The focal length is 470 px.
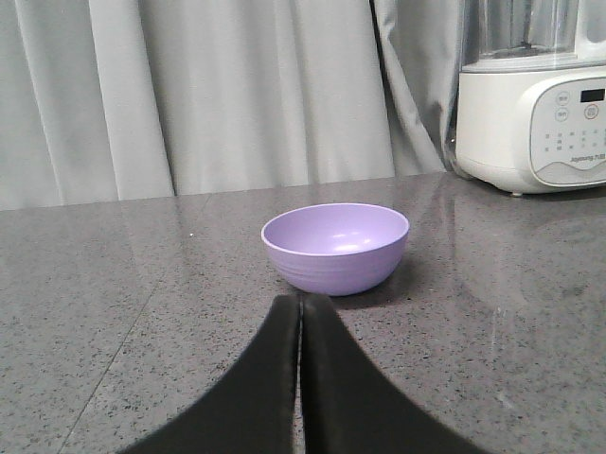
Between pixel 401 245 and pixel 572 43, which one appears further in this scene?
pixel 572 43

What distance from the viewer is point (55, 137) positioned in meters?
0.762

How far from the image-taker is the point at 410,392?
28.9cm

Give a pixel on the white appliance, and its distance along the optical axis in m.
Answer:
(536, 124), 0.570 m

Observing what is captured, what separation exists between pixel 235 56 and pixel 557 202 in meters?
0.511

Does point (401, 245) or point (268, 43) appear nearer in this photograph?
point (401, 245)

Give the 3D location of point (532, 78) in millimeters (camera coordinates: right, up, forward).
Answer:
(277, 161, 571)

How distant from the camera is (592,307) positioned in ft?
1.193

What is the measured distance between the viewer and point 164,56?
748mm

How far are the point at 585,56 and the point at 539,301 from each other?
375 mm

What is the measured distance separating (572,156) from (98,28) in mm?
687

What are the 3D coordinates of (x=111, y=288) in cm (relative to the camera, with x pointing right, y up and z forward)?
(-19.1, -7.7, 46.6)

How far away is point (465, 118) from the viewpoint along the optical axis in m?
0.691

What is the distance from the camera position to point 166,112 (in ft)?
2.527

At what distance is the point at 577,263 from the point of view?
17.19 inches

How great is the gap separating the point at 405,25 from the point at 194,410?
0.793 m

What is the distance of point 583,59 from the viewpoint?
57.7 cm

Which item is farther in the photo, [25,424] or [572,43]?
[572,43]
